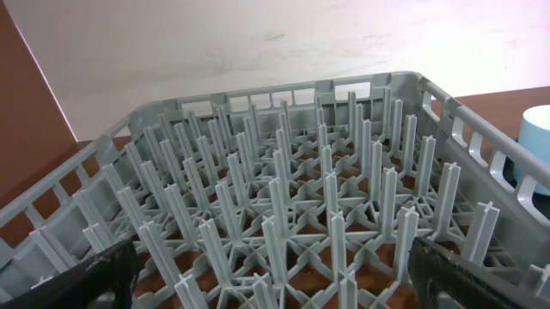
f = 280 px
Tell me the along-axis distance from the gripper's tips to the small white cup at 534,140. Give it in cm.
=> 19.6 cm.
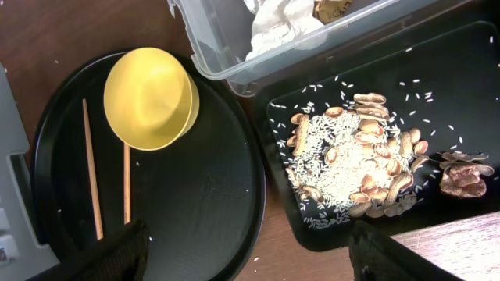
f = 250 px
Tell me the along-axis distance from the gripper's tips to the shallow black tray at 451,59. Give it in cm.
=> 20.3 cm.
